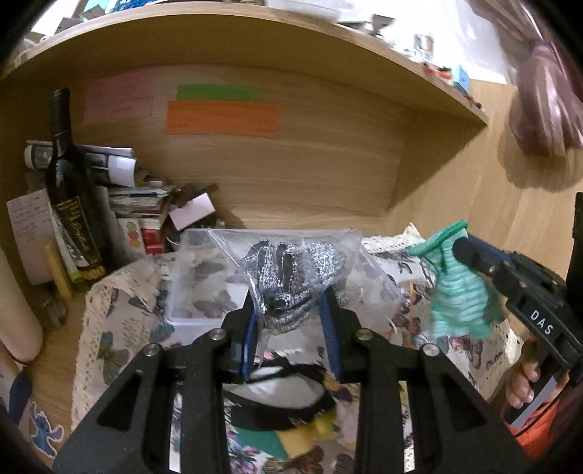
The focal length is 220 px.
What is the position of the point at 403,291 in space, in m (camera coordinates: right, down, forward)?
(0.195, 0.097, 0.348)

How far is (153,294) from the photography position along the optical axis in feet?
0.806

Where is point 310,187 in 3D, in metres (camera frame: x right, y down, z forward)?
(0.039, -0.099, 0.458)

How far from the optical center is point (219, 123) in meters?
0.338

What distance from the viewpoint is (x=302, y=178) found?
1.447 ft

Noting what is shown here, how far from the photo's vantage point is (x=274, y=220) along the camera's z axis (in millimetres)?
469

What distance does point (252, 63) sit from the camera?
10.95 inches

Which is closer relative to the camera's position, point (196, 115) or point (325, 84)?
point (196, 115)

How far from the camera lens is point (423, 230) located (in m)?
0.439

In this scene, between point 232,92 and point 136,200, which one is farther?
point 232,92

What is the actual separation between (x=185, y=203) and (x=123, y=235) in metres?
0.112

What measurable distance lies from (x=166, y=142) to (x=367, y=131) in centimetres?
39.8

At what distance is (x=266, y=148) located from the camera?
15.26 inches

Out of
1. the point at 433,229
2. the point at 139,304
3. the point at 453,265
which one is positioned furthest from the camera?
the point at 433,229

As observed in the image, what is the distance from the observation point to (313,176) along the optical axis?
44.7cm

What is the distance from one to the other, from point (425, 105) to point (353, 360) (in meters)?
0.460

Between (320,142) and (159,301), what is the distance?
392mm

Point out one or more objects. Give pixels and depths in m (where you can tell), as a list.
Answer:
- butterfly-print cloth (120,292)
- clear plastic bin (204,288)
- clear bag (292,270)
- sock (459,288): 0.131 m
- dark bottle (69,190)
